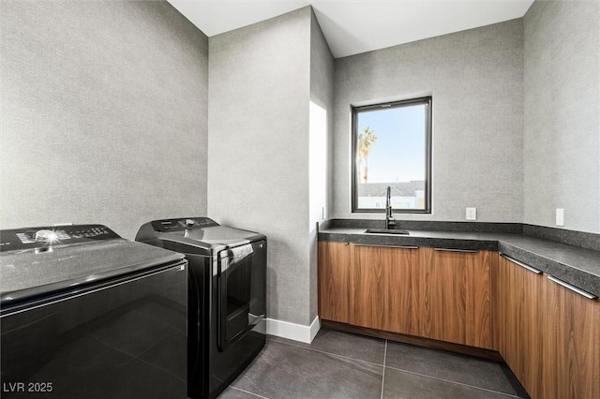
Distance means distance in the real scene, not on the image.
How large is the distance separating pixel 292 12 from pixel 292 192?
1532mm

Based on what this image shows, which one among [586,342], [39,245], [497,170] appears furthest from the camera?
[497,170]

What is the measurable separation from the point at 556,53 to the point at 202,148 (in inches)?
113

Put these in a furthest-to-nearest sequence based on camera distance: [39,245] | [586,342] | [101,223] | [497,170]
[497,170] > [101,223] > [39,245] > [586,342]

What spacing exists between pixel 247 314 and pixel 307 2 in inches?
97.3

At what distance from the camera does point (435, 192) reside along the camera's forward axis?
8.01 feet

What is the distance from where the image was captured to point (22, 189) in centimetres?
128

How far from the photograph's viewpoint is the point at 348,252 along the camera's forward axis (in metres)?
2.18

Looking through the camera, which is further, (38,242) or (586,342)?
(38,242)

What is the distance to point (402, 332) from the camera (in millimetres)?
2006

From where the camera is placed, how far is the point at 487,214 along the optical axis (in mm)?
2268

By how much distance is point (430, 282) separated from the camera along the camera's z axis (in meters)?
1.94

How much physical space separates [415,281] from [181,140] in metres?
2.28

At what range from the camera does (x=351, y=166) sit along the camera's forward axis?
2.77m

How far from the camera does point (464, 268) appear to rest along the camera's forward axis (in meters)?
1.87

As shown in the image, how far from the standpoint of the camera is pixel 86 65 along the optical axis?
1.55 metres

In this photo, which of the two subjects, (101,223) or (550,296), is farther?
(101,223)

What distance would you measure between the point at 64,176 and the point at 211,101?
1.43 meters

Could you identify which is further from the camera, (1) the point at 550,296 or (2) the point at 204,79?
(2) the point at 204,79

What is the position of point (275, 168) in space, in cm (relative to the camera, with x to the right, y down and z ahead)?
(-22, -27, 219)

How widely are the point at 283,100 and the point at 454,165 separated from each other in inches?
66.7

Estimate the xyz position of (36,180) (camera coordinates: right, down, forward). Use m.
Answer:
(-1.39, -0.10, 1.33)

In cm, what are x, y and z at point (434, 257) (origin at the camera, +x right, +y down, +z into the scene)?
(103, 44, 194)
